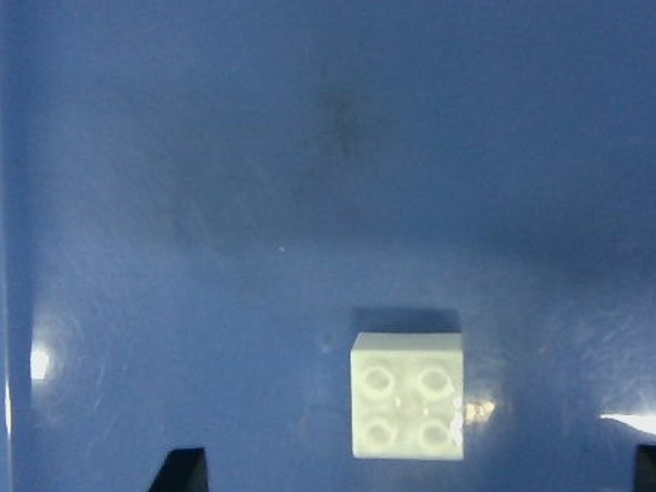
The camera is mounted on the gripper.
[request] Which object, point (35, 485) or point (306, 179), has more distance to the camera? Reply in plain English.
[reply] My answer is point (35, 485).
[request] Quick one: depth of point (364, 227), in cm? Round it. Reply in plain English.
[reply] 22 cm from the camera.
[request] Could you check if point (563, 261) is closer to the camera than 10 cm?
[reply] No
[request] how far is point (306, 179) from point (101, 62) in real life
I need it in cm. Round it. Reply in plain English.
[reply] ~7 cm
